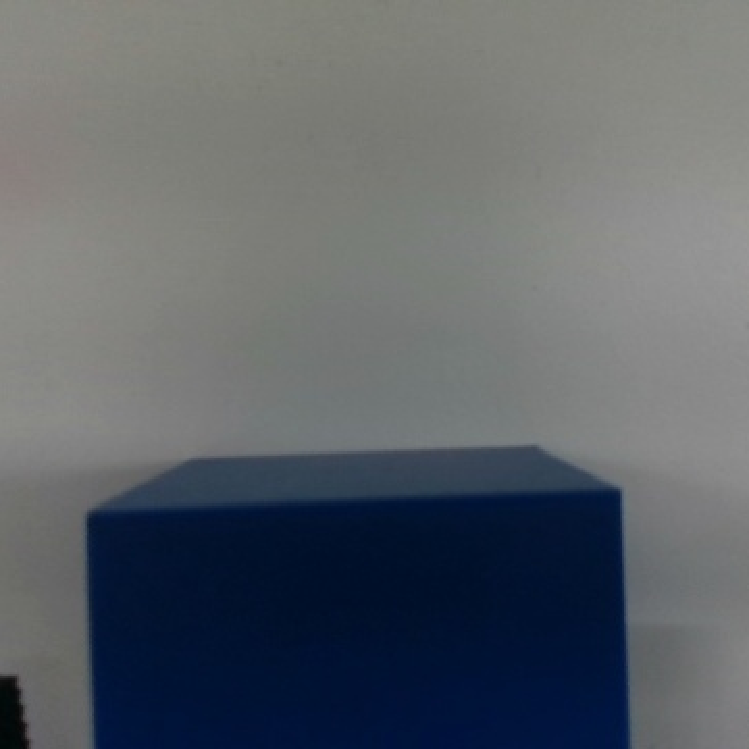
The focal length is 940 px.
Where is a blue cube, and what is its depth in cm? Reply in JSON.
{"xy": [358, 606], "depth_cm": 10.3}
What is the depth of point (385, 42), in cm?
14.3
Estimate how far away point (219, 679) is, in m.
0.103
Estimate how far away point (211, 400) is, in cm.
14.5
